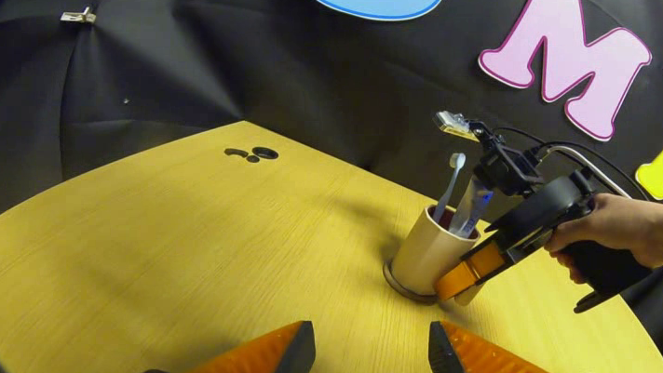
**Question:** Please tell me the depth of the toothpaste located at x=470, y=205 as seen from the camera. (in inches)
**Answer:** About 11.1 inches.

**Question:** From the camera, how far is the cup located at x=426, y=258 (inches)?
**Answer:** 11.6 inches, roughly.

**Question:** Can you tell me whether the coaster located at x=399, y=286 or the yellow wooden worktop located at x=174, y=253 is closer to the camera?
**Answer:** The yellow wooden worktop is in front.

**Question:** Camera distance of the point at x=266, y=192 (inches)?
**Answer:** About 16.9 inches.

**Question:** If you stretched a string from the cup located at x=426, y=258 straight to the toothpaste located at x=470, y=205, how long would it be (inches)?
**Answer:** approx 3.1 inches

